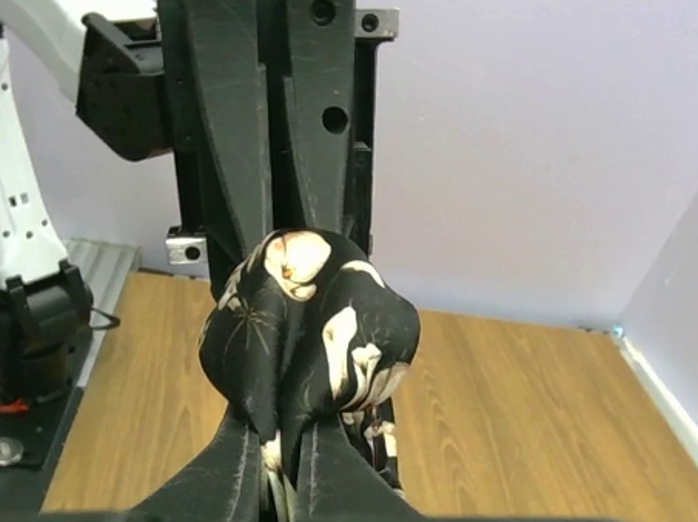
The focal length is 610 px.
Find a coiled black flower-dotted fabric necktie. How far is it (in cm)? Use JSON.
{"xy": [308, 339], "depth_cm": 12.2}
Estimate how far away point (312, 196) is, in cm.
17.6
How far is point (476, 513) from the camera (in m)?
0.593
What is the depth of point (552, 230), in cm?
85.8
